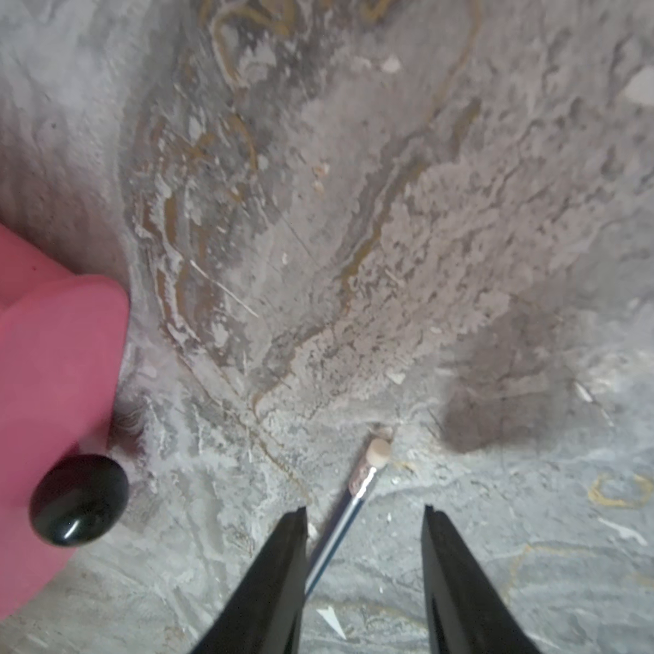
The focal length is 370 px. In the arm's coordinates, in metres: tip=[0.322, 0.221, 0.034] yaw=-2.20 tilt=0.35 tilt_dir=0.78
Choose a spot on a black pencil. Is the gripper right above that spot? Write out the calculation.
Black pencil: pixel (359, 491)
Where the gripper would land: (396, 462)
Gap right in the image ≈ -0.012 m
Gap up in the image ≈ -0.016 m
Image right, in the arm's axes = (cos(yaw), sin(yaw)) = (cos(-2.20), sin(-2.20)) = (-0.589, -0.808)
Image up, in the arm's axes = (-sin(yaw), cos(yaw)) = (0.808, -0.589)
Move = gap right × image right + gap up × image up = -0.012 × (-0.589, -0.808) + (-0.016) × (0.808, -0.589) = (-0.006, 0.019) m
New position = tip + move = (0.322, 0.221) + (-0.006, 0.019) = (0.316, 0.240) m
Distance to move = √((-0.006)² + 0.019²) = 0.01992 m
Lined up (within 0.02 m)? 0.01992 < 0.02, so yes
